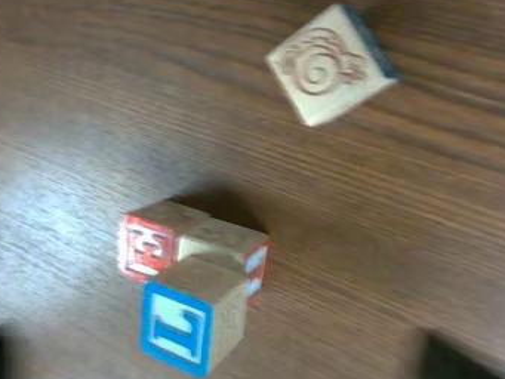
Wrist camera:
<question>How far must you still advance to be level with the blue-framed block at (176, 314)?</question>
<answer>0.066 m</answer>
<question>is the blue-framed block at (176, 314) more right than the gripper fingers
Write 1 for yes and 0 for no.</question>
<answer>0</answer>
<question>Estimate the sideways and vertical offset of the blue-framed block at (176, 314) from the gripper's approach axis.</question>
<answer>0.013 m left; 0.047 m down</answer>
